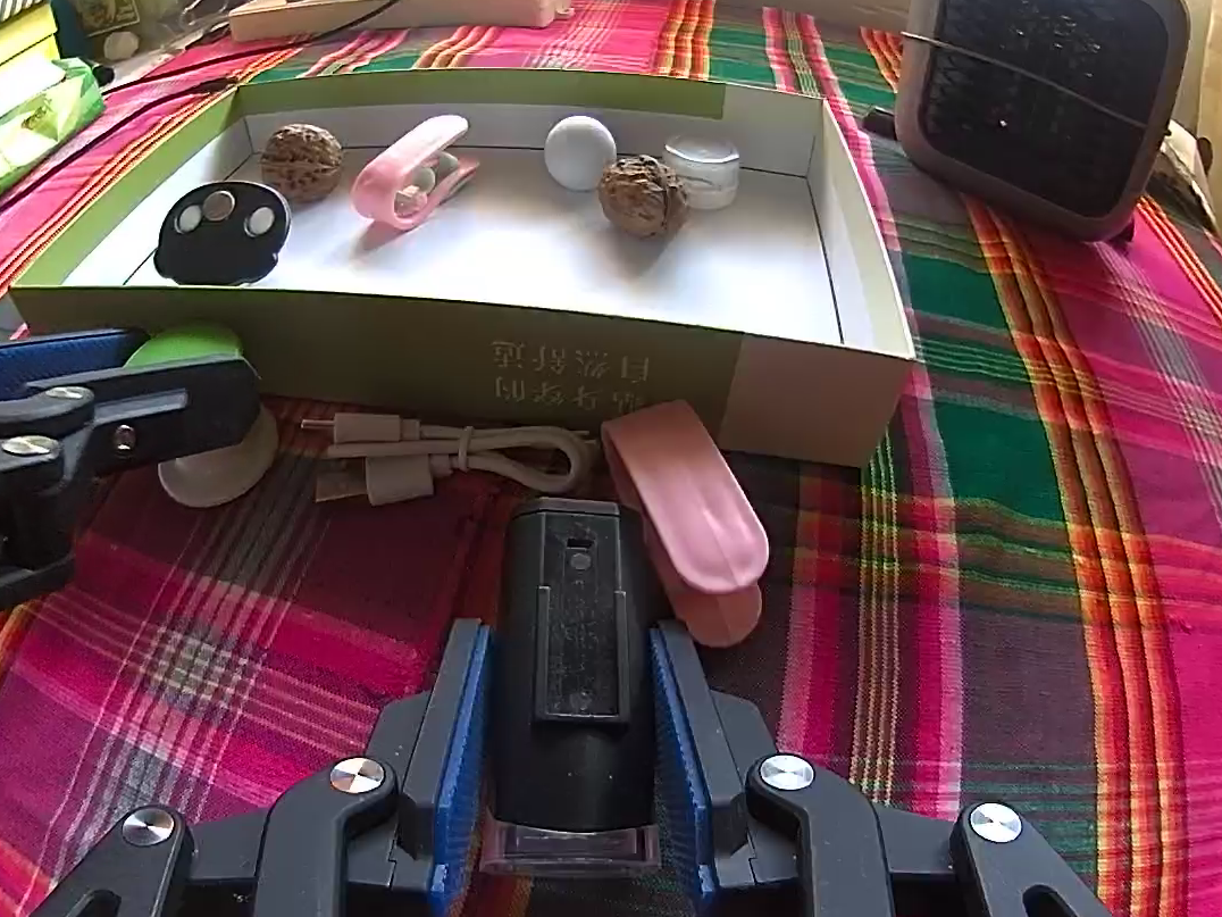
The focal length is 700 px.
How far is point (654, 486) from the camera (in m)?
0.128
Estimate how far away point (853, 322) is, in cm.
17.5
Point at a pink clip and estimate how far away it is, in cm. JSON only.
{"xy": [702, 531], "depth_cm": 12.0}
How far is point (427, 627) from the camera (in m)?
0.134
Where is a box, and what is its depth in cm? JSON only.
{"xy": [512, 306], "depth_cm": 13.6}
